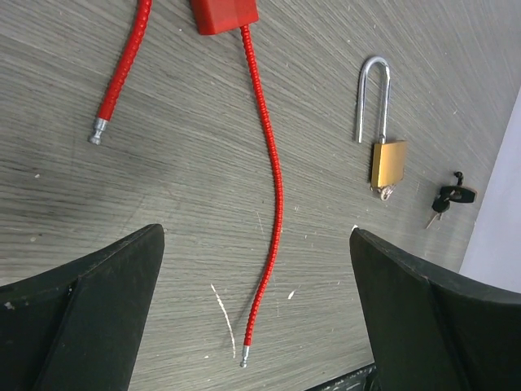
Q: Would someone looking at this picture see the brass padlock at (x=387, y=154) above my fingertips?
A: Yes.
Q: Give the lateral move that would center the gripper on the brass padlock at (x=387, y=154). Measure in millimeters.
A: About 133 millimeters right, I think.
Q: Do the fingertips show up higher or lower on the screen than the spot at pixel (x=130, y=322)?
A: In the picture, the fingertips appear higher than the spot at pixel (x=130, y=322).
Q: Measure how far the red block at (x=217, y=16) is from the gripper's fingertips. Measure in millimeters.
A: Distance is 113 millimeters.
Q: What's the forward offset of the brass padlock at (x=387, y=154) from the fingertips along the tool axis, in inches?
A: 6.3 inches or so.
